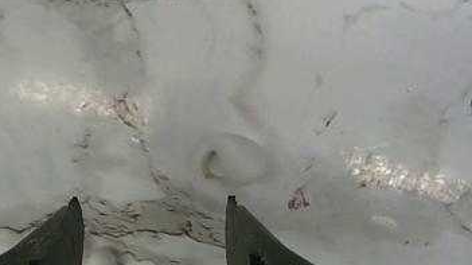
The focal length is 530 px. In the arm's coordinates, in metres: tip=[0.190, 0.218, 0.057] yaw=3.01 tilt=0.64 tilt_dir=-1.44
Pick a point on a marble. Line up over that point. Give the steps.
Marble: pixel (330, 24)
Spot straight below the gripper: (181, 171)
Gap right in the image: about 0.049 m
Gap up in the image: about 0.052 m
Image right, in the arm's axes = (cos(yaw), sin(yaw)) = (cos(3.01), sin(3.01)) = (-0.991, 0.131)
Image up, in the arm's axes = (-sin(yaw), cos(yaw)) = (-0.131, -0.991)
Move = gap right * image right + gap up * image up = 0.049 * (-0.991, 0.131) + 0.052 * (-0.131, -0.991) = (-0.055, -0.045) m
Target = tip + move = (0.190, 0.218) + (-0.055, -0.045) = (0.135, 0.173) m
Distance to move = sqrt((-0.055)^2 + (-0.045)^2) = 0.071 m
Lined up before moving (within 0.02 m)? 0.071 >= 0.02, so no
